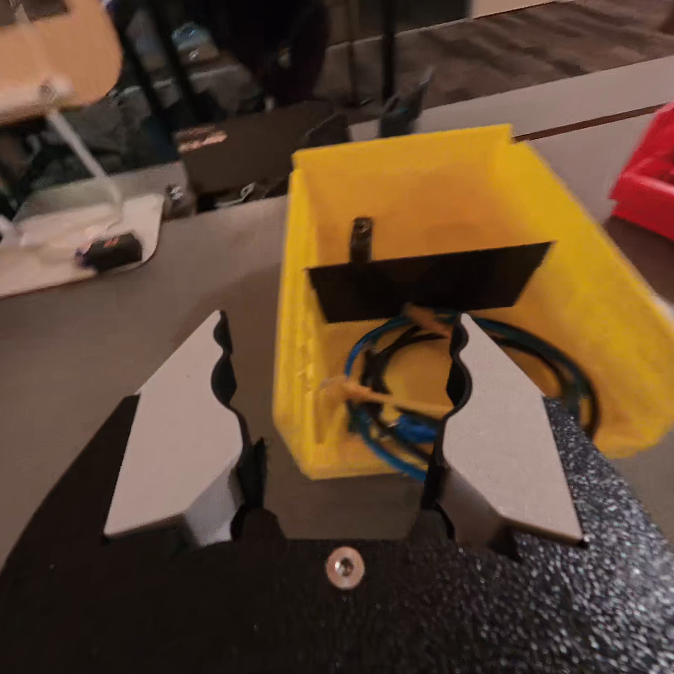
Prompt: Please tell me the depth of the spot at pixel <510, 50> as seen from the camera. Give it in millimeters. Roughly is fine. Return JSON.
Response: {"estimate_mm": 2634}

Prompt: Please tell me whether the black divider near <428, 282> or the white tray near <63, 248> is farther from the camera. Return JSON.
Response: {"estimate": "white tray"}

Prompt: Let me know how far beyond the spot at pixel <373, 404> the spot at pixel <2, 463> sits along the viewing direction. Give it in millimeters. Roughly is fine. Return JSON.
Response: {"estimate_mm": 56}

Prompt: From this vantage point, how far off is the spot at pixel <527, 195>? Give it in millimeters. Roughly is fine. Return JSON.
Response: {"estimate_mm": 284}

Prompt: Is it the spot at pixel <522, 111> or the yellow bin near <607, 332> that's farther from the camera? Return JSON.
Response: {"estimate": "spot at pixel <522, 111>"}

